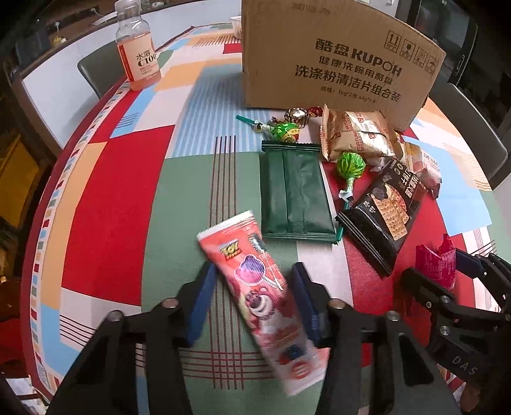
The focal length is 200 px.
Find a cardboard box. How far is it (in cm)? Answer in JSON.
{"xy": [347, 65], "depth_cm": 13.7}
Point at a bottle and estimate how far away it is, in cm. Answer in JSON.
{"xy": [139, 75], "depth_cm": 22.9}
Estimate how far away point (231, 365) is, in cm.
9.7
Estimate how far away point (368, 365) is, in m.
0.09
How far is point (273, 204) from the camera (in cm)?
14.1
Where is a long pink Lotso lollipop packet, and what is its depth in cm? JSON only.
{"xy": [233, 244], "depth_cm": 12.6}
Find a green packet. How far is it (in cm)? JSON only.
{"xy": [295, 211], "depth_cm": 13.7}
